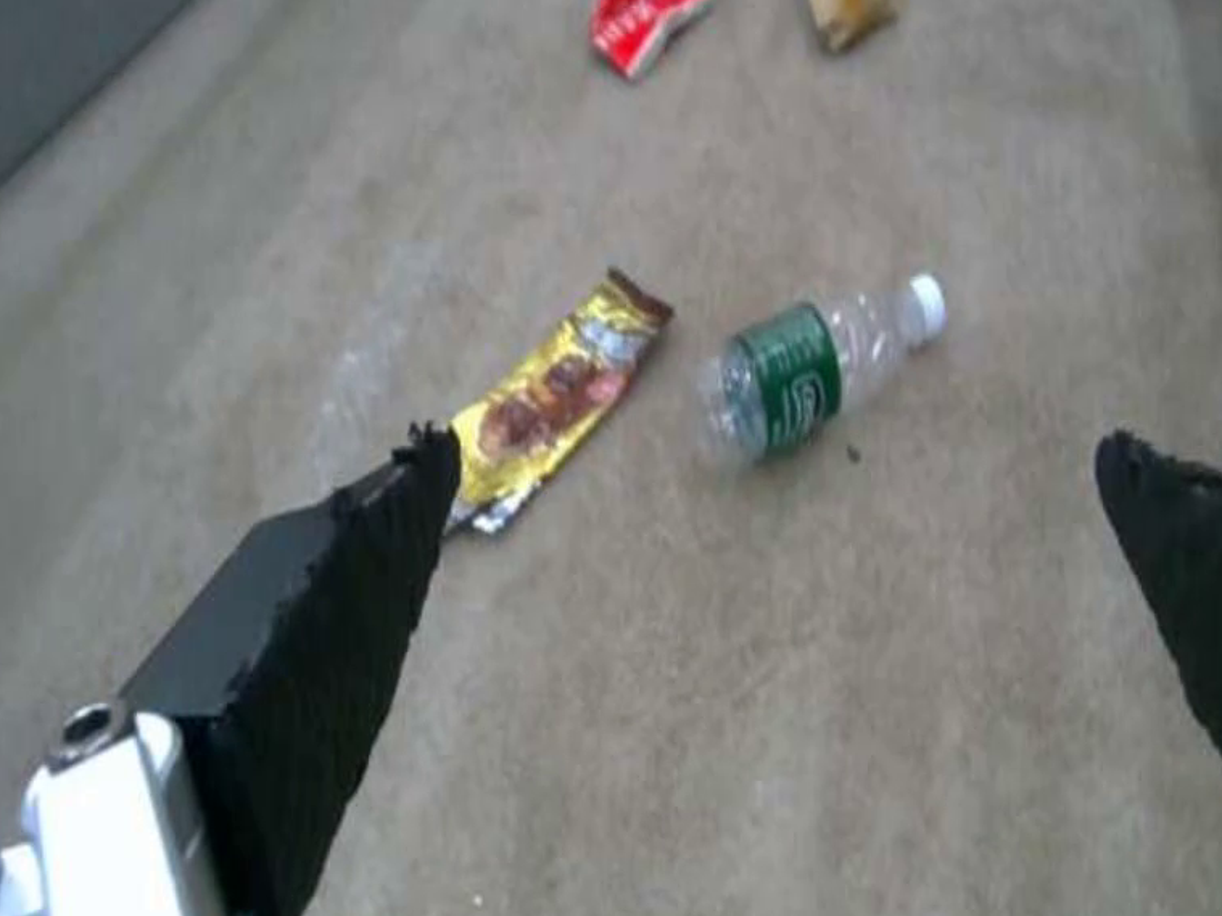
**What's the distance from my viewpoint to the gold wrapper @ x=520, y=432? In cm, please. Round it.**
53 centimeters

**Length of the bottle @ x=810, y=364? In cm, please. Round it.**
17 centimeters

**Quick check: how far is the bottle @ x=810, y=364 from the gold wrapper @ x=520, y=432? In cm, please. Round it.**
20 centimeters

**What's the distance from my viewpoint to the bottle @ x=810, y=364? In cm, please. Round it.**
47 centimeters

